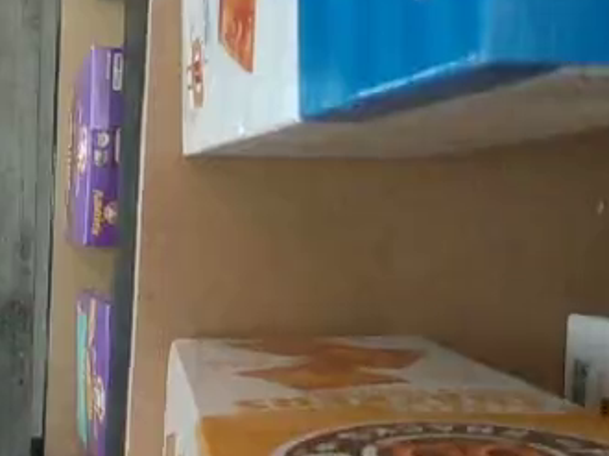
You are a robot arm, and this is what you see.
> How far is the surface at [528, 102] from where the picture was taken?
16.7 centimetres
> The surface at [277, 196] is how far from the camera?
33.3 centimetres
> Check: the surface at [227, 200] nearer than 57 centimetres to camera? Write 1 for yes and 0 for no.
1
